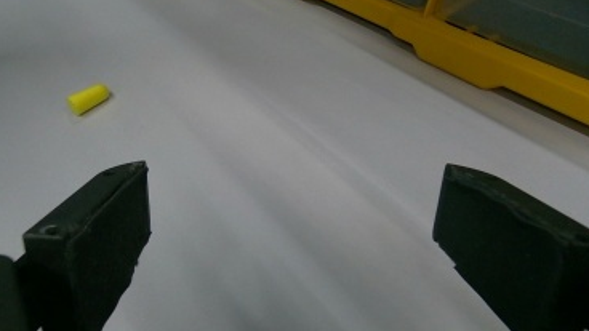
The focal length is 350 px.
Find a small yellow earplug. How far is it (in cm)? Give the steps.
Position in the image: (82, 99)
Endpoints: (70, 107), (107, 89)
Span in the image = sqrt((107 - 70)^2 + (107 - 89)^2) = 41 px
Physical span ≈ 2.5 cm
Depth = focal length * physical span / span in the image = 350 * 2.5 / 41 = 21.3 cm
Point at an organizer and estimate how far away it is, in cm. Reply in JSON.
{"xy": [493, 18], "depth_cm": 21.7}
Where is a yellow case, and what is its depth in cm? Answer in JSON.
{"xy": [482, 61], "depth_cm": 21.9}
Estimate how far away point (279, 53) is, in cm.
25.9
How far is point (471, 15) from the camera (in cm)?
22.5
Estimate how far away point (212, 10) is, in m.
0.31
